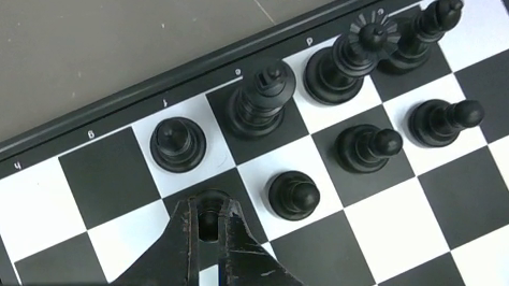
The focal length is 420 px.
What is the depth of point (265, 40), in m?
0.187
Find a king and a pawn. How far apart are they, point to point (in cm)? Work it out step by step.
King: at (261, 98), depth ≈ 13.5 cm
Pawn: at (178, 142), depth ≈ 15.2 cm
Gap in the image plane ≈ 3.1 cm
Depth gap = 15.2 - 13.5 = 1.7 cm
Straight-line distance = sqrt(gap in the image plane^2 + depth gap^2) = sqrt(3.1^2 + 1.7^2) = 3.5 cm
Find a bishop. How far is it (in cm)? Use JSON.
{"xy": [419, 33], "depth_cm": 16.1}
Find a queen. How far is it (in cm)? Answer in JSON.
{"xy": [349, 60], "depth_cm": 14.8}
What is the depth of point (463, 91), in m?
0.187
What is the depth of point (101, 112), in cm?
18.5
